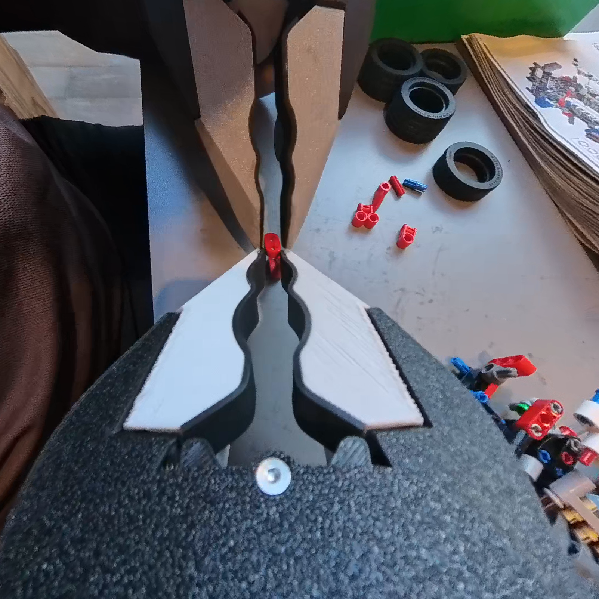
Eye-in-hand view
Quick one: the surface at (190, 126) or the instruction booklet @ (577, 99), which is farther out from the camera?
The instruction booklet @ (577, 99).
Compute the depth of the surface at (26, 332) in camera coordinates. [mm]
144 mm.
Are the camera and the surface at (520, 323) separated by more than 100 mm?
Yes.
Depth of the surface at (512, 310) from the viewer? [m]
0.201 m.
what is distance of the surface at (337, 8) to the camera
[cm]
11.9 cm.
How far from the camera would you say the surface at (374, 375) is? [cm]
7.8 cm.
